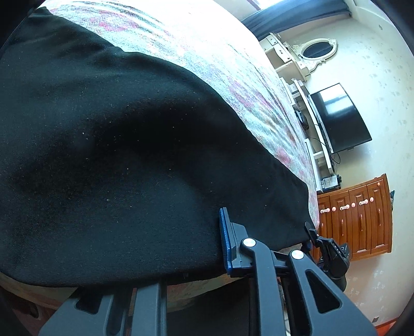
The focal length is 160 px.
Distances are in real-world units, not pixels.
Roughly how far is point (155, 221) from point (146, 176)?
2.9 cm

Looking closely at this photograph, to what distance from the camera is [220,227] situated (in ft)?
0.354

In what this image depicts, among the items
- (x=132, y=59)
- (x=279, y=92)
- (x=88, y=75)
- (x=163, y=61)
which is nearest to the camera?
(x=88, y=75)

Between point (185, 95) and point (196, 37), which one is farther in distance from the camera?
point (196, 37)

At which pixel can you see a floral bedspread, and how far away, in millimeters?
[233, 64], 304 millimeters

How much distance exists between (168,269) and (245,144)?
0.503 ft

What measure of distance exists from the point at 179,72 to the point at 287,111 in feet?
1.843

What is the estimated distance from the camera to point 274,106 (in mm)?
402

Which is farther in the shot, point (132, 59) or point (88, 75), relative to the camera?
point (132, 59)

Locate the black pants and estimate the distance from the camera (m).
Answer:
[129, 155], 0.092 m

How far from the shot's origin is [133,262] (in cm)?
6.5

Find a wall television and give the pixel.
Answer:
(339, 116)

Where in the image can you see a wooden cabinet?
(362,220)

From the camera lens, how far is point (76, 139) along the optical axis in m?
0.065

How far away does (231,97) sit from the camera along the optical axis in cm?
23.8

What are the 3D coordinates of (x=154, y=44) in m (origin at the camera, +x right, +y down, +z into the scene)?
(-0.072, -0.175, 0.153)

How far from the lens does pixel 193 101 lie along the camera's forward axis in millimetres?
129

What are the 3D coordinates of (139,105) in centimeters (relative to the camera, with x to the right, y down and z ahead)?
(-4.6, -4.5, 9.3)

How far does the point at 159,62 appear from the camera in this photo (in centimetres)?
11.8

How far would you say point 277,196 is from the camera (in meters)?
0.206

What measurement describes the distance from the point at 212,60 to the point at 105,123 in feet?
0.827
